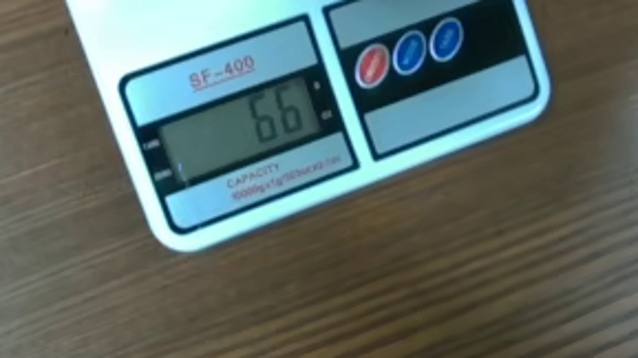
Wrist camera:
[INFO] the display at column 263, row 120 maximum length: 2 inches
[INFO] the white scale camera distance: 10 inches
